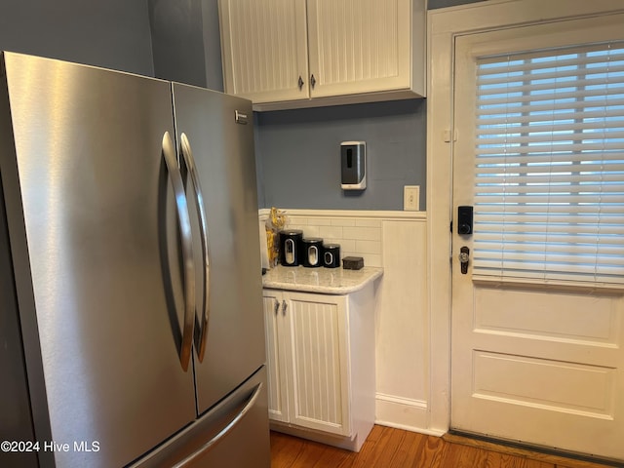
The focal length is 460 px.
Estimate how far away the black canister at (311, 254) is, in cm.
245.5
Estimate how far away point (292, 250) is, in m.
2.50
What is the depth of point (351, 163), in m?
2.35
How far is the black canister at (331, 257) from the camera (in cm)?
243.4
